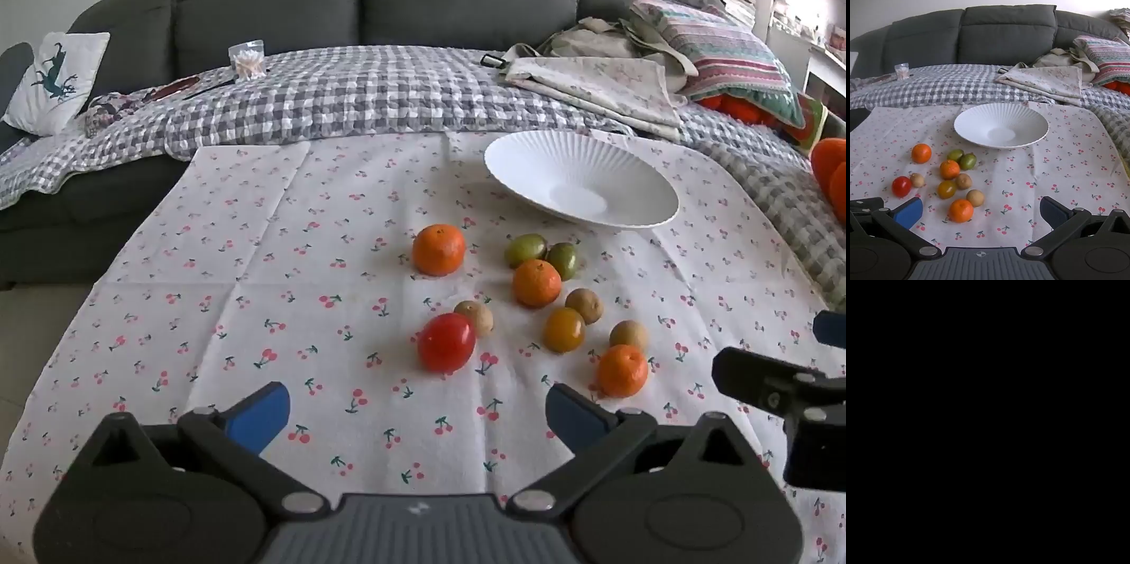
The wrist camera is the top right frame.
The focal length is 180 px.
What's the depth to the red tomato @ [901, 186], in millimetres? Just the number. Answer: 266
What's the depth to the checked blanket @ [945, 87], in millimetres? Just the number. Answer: 614
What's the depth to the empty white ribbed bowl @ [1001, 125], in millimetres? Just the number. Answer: 460
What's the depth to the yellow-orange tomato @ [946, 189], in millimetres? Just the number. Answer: 270
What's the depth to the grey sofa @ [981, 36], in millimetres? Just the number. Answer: 964
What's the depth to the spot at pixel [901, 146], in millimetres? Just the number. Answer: 413
